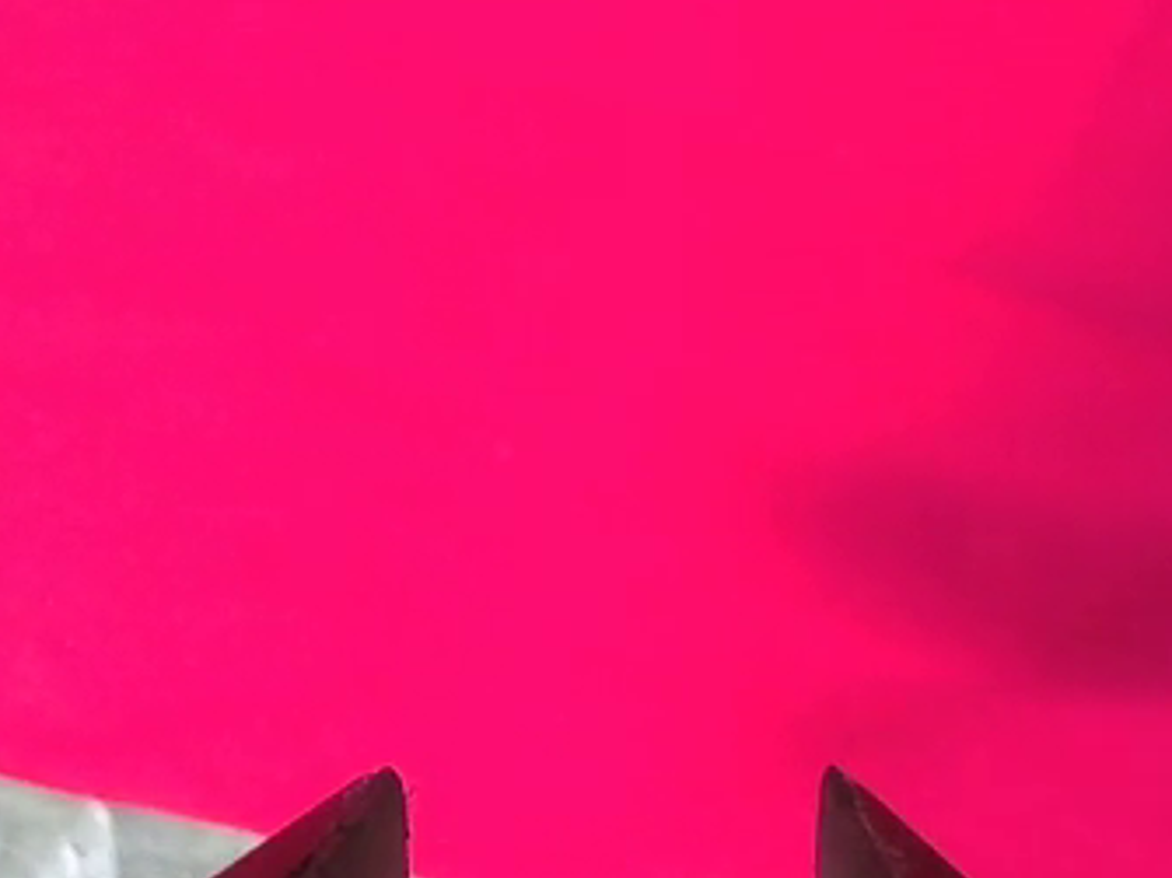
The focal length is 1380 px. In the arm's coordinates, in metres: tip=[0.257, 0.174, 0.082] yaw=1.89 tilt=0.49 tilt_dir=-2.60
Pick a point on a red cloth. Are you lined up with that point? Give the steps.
Red cloth: at (1058, 323)
Where the gripper would land: (677, 584)
Gap right in the image ≈ 0.053 m
Gap up in the image ≈ 0.040 m
Image right, in the arm's axes = (cos(yaw), sin(yaw)) = (cos(1.89), sin(1.89)) = (-0.314, 0.949)
Image up, in the arm's axes = (-sin(yaw), cos(yaw)) = (-0.949, -0.314)
Move = gap right × image right + gap up × image up = 0.053 × (-0.314, 0.949) + 0.040 × (-0.949, -0.314) = (-0.055, 0.038) m
Goal = tip + move = (0.257, 0.174) + (-0.055, 0.038) = (0.202, 0.212) m
Distance to move = √((-0.055)² + 0.038²) = 0.067 m
Lined up (within 0.02 m)? 0.067 ≥ 0.02, so no
